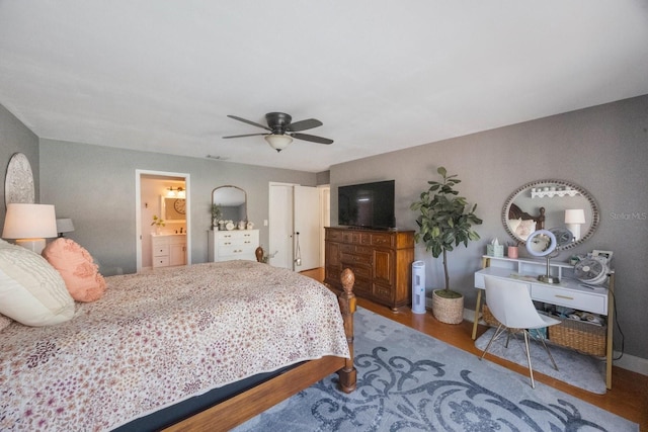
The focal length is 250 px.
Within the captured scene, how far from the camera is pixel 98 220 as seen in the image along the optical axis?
3641mm

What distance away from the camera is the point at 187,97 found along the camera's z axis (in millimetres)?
2125

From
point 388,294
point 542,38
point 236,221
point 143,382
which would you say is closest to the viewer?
point 143,382

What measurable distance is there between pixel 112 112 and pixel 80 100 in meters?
0.27

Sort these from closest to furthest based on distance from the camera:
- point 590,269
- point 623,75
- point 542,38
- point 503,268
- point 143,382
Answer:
1. point 143,382
2. point 542,38
3. point 623,75
4. point 590,269
5. point 503,268

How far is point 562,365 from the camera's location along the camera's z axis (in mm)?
2236

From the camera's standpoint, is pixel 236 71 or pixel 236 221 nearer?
pixel 236 71

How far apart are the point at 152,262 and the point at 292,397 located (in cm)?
518

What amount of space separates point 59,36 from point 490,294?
3.52 meters

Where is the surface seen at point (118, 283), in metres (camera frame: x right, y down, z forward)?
(-1.61, 0.53, 1.96)

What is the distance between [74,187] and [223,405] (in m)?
3.83

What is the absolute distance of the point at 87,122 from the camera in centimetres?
273

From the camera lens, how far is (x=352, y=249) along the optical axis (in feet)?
13.4

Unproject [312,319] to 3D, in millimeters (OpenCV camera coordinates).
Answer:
(-84, 749, 1811)

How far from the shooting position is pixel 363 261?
12.8 feet

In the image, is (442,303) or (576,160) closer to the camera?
(576,160)

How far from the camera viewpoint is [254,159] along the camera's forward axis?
457cm

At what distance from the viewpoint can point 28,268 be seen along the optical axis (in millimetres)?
1170

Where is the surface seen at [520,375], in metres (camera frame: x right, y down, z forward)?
(1.65, 1.34, 2.10)

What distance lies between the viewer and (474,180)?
318cm

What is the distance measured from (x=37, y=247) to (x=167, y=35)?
2.27 meters

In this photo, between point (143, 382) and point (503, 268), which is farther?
point (503, 268)

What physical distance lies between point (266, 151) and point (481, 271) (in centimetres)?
332
